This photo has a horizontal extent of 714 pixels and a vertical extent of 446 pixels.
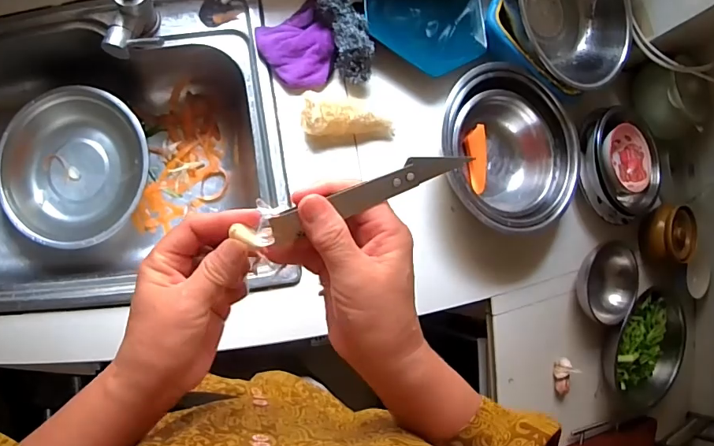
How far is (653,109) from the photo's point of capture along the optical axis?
0.785 metres

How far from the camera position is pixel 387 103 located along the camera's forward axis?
0.668 metres

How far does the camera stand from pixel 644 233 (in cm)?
80.7

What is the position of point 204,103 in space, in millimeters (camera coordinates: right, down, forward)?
(-249, -197, 754)

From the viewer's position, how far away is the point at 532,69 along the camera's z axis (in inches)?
26.42

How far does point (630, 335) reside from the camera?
736 millimetres

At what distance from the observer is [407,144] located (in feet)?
2.224

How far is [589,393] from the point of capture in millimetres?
755

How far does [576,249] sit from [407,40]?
43.4cm

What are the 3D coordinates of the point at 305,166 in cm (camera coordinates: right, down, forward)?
(-6.8, -7.4, 63.3)

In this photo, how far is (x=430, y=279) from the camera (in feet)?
2.294

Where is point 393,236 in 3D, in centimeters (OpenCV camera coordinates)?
(2.3, 0.9, 30.9)

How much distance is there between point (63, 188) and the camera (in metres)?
0.667
